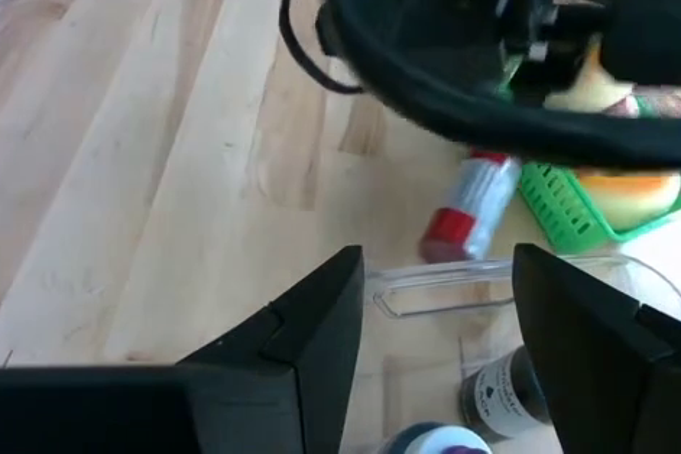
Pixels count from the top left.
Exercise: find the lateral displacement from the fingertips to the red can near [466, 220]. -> Right 2.1 centimetres
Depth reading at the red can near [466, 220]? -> 24.1 centimetres
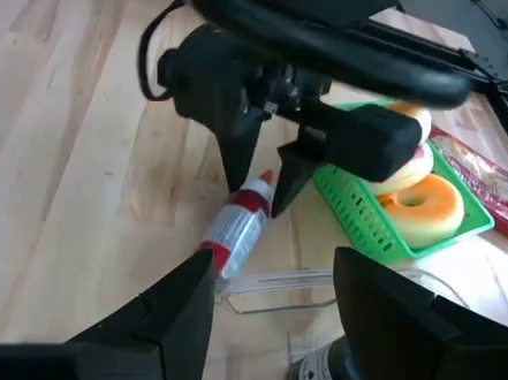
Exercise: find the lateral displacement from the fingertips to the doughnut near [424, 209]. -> Right 13.4 centimetres
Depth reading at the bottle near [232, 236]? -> 25.8 centimetres
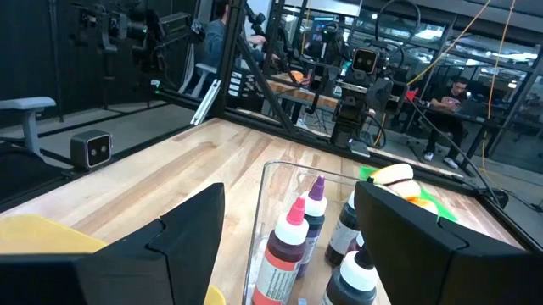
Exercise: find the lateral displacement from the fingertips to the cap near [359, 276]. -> Right 5.6 centimetres
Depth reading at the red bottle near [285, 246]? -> 22.2 centimetres
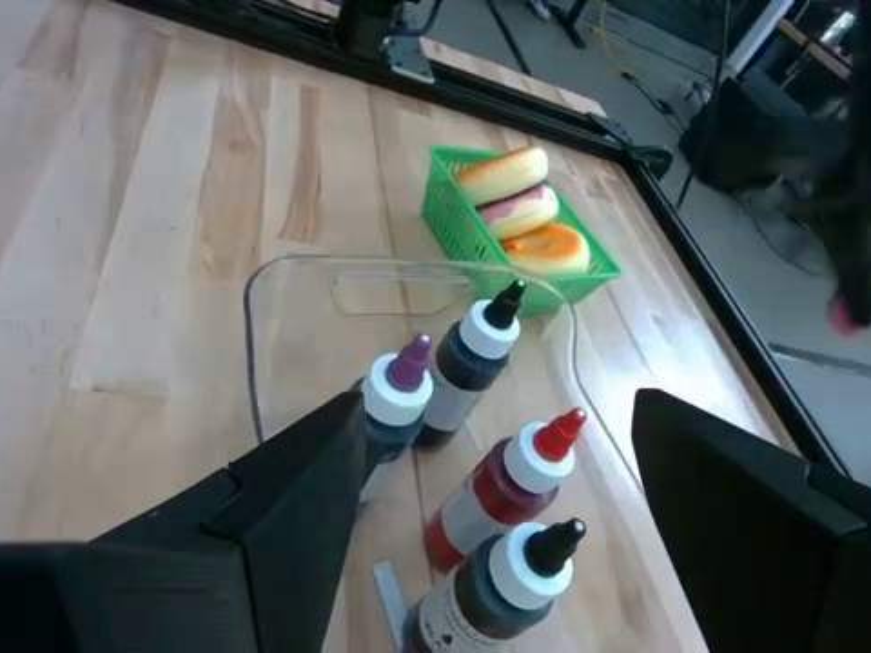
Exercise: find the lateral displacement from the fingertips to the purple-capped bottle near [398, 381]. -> Left 3.4 centimetres
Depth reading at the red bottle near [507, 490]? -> 24.9 centimetres
